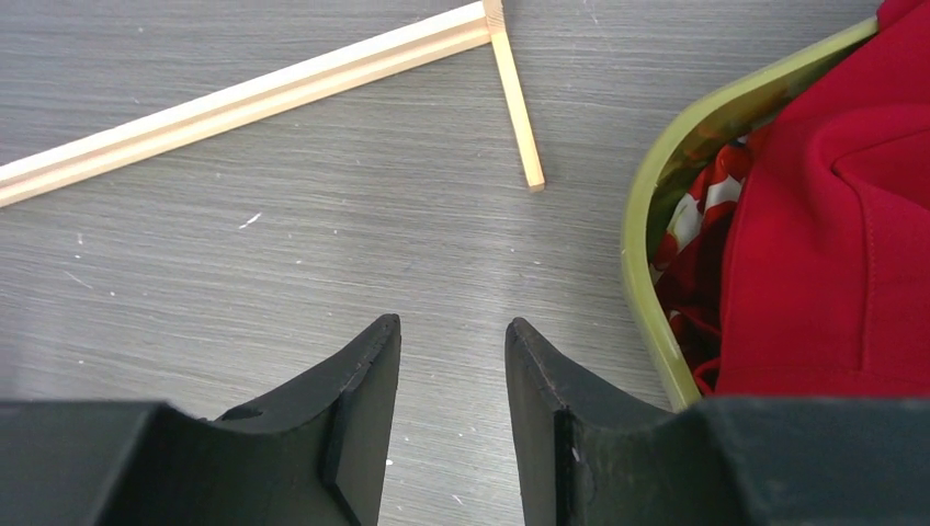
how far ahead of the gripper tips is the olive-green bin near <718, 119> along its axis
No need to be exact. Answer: 11cm forward.
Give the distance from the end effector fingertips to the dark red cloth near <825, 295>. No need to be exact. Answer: 13cm, roughly.
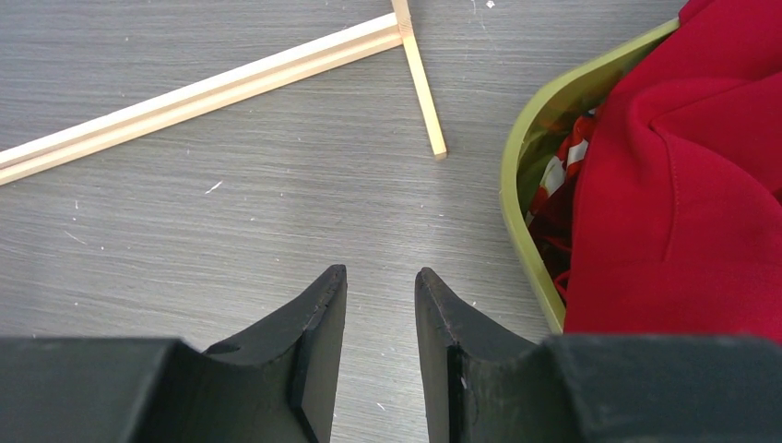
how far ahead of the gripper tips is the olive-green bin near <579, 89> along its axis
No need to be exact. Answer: 14cm forward.
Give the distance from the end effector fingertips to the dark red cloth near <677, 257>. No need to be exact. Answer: 13cm, roughly.
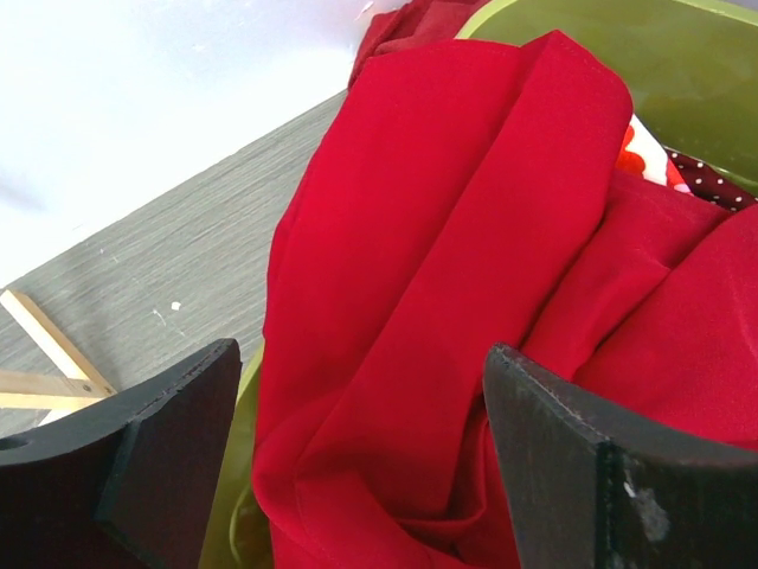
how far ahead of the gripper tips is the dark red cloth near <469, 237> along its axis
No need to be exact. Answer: 7cm forward.
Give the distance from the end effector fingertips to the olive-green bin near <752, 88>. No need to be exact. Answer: 27cm, roughly.
